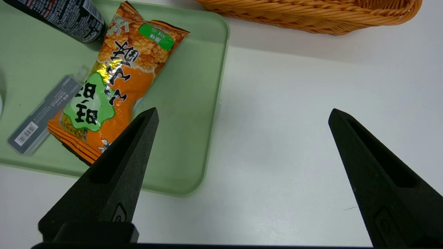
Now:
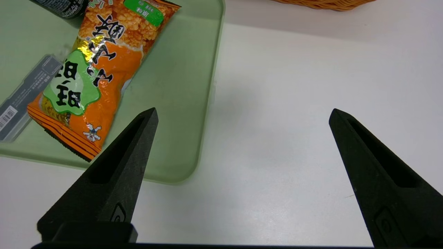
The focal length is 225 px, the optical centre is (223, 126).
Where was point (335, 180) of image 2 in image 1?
[333, 193]
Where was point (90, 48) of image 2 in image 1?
[108, 71]
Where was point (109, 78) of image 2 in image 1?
[123, 97]
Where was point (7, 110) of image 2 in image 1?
[29, 126]
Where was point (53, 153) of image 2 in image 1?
[69, 166]
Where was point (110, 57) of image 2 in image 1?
[125, 79]
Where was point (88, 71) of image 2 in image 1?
[105, 91]
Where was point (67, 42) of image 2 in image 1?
[85, 64]
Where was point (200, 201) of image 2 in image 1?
[206, 212]
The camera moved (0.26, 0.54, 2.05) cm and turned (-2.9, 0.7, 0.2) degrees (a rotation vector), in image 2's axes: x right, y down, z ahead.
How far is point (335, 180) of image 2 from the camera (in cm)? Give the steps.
Same point in image 1: (333, 193)
Lens distortion: small
Corrected for the turn = (333, 193) rotated by (2.9, -0.7, -0.2) degrees = (328, 180)
Disparity in x = 328 - 335 = -7 px, too small to triangulate
Estimated depth ≈ 28.3 cm
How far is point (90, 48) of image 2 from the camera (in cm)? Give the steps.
Same point in image 1: (108, 71)
Lens distortion: small
Corrected for the turn = (108, 71) rotated by (2.9, -0.7, -0.2) degrees = (103, 59)
Disparity in x = 103 - 90 = 13 px
Pixels from centre = 103 - 223 = -120 px
Depth = (focal length · move right - pixels from centre · move ahead) / disparity = (225 · 0.26 - (-120) · 2.05) / 13 = (58.5 - (-246)) / 13 = 304.5 / 13 = 23.4 cm
